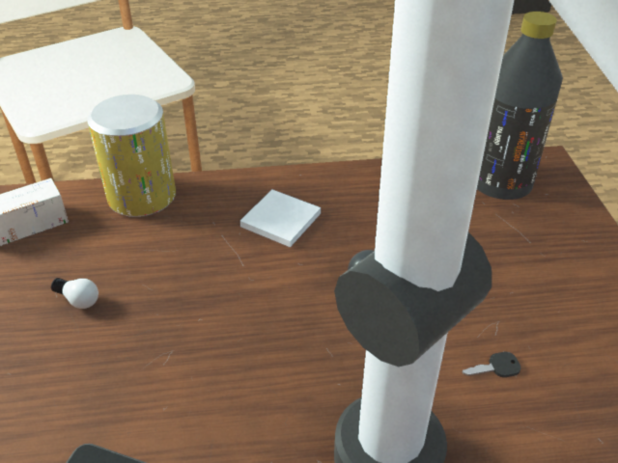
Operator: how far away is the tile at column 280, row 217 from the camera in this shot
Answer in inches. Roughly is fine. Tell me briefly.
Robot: The depth is 28 inches.
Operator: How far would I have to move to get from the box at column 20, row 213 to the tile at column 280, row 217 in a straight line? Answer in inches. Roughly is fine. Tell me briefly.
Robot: About 10 inches apart.
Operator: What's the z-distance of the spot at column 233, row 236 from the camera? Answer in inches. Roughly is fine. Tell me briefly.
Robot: Its depth is about 28 inches.
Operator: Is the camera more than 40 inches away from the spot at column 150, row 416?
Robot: no
